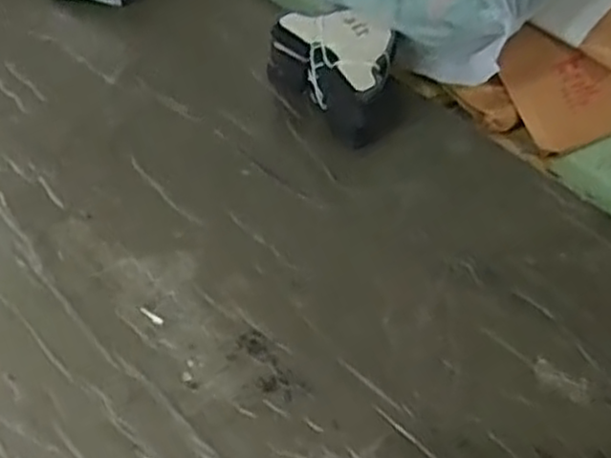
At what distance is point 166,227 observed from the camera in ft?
2.383

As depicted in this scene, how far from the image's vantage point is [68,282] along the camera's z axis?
27.03 inches

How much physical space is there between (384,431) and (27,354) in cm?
31.5

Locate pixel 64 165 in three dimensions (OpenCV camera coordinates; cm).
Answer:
(-24.5, -6.4, 75.6)

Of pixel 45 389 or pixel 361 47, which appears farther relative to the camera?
pixel 361 47

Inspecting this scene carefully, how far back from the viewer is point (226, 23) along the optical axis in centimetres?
86.1

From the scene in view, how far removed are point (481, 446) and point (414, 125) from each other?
33.6 cm

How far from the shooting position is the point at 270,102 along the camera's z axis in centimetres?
80.4

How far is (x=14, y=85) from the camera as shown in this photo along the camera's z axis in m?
0.811

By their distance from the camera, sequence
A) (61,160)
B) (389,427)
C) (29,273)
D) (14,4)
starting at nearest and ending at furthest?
(389,427)
(29,273)
(61,160)
(14,4)

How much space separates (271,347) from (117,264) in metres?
0.168

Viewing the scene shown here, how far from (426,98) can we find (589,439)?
15.07 inches

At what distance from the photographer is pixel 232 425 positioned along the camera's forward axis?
24.45 inches

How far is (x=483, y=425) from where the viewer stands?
2.046ft

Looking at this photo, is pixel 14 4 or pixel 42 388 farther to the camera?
pixel 14 4

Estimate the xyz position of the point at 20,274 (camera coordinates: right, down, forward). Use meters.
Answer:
(-0.266, 0.043, 0.688)

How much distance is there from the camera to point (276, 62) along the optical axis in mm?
795

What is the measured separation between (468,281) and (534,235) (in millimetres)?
83

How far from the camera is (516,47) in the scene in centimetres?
81.5

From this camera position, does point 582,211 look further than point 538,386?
Yes

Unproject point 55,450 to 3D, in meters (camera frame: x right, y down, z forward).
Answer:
(-0.204, 0.182, 0.602)

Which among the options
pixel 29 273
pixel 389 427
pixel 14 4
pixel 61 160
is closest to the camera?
pixel 389 427

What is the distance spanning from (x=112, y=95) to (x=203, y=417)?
1.225ft
